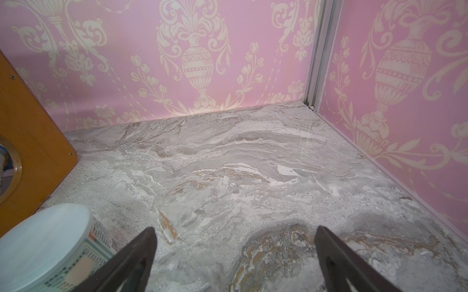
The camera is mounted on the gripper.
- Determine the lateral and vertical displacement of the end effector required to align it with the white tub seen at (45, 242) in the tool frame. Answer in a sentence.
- That's 15.0 cm to the left and 3.6 cm down.
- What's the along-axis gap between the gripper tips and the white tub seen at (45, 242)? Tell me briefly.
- About 2.0 cm, forward only.
